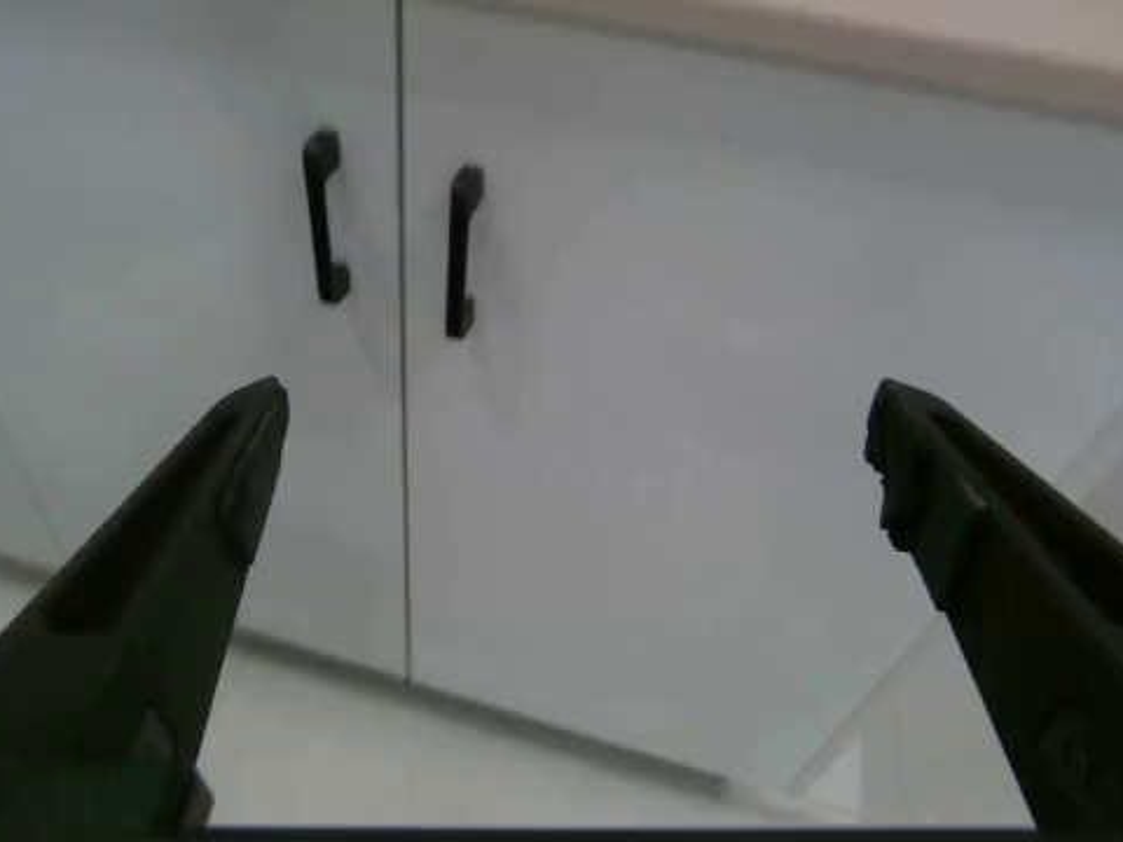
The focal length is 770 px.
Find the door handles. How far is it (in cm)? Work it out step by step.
Position in the image: (324, 216)
Endpoints: (319, 129), (334, 302)
Apparent size = √((334 - 319)² + (302 - 129)²) = 174 px
Physical size ≈ 9.8 cm
Depth = focal length · physical size / apparent size = 770 · 9.8 / 174 = 43.4 cm
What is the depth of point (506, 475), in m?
0.539
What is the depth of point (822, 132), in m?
0.324
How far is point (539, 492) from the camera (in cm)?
54.1
